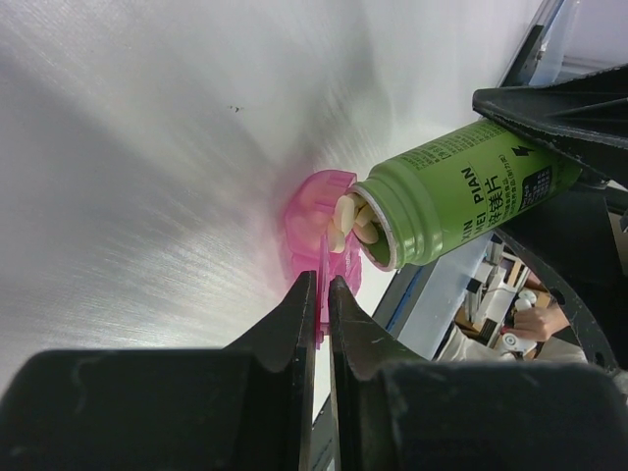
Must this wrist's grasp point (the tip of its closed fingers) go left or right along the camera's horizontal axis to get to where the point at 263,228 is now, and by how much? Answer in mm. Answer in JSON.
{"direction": "left", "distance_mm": 25}

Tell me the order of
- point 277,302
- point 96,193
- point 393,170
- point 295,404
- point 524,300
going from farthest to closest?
point 524,300
point 277,302
point 393,170
point 96,193
point 295,404

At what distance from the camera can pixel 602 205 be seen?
193 mm

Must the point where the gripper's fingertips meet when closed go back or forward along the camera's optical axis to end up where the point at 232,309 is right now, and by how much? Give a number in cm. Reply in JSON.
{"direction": "forward", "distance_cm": 2.3}

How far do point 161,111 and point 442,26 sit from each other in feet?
0.649

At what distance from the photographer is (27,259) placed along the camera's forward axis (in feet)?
0.306

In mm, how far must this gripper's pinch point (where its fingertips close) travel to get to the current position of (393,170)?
54

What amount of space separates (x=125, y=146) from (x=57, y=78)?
22 millimetres

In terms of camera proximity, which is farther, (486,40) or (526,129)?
(486,40)

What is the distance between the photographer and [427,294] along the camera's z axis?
0.511 meters

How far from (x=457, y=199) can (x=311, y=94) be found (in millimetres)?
73

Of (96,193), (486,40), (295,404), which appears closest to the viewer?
(295,404)

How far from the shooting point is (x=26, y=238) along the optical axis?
0.091 meters

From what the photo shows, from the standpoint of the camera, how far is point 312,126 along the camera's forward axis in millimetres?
167

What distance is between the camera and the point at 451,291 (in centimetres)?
67.6

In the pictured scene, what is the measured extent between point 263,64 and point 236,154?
1.26 inches

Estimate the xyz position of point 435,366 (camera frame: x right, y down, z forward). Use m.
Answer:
(0.010, 0.011, 0.033)

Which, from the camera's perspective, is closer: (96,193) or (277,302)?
(96,193)

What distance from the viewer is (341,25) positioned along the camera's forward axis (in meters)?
0.156

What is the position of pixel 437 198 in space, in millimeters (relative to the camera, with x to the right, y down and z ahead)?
(46, -15, 149)

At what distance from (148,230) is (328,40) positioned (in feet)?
0.331

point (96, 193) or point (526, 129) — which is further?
point (526, 129)

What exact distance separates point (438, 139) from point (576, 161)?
53mm

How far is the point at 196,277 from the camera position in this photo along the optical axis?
0.475 feet

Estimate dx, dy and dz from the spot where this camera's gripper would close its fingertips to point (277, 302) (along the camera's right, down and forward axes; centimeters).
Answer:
(-2.3, 1.6, 5.4)

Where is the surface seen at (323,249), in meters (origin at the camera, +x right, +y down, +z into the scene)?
(0.002, 0.006, 0.160)

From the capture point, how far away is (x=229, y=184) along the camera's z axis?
0.139 m
